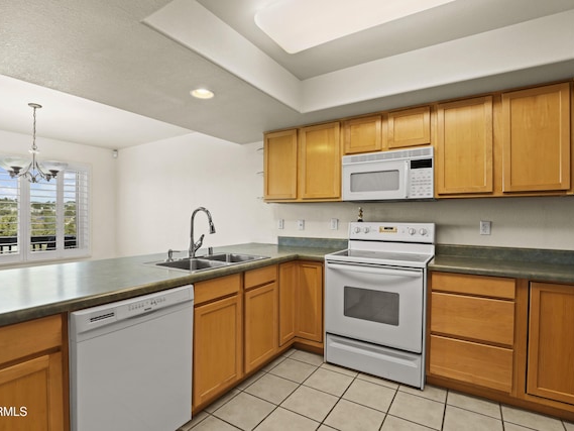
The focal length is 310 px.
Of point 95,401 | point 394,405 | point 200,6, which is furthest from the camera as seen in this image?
point 394,405

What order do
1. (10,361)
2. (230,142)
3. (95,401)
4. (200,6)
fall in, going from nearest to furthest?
(10,361), (95,401), (200,6), (230,142)

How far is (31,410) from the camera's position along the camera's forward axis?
3.78ft

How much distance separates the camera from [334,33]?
204 centimetres

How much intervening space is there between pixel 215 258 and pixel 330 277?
3.32 feet

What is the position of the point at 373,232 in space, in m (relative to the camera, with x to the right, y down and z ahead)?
(0.79, 0.16, 2.86)

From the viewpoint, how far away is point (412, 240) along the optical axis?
8.79 feet

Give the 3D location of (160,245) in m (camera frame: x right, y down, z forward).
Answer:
(-1.95, 0.47, 4.71)

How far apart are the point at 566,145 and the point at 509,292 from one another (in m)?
1.03

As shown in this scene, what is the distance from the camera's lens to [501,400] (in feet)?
6.79

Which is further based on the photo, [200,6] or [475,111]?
[475,111]

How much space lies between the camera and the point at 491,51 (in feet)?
6.63

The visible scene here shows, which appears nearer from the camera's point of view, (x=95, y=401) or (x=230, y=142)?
(x=95, y=401)

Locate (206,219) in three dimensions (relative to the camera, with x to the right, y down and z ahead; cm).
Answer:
(-109, 5, 414)

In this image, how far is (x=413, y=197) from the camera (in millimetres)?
2509

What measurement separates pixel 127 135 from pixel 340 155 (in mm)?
3271

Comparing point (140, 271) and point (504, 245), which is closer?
point (140, 271)

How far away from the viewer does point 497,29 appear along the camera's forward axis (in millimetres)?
2005

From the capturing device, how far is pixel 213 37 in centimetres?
182

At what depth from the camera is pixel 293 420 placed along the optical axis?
187 cm

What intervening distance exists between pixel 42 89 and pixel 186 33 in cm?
208

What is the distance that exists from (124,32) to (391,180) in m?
2.09

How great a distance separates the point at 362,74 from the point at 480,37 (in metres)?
0.78
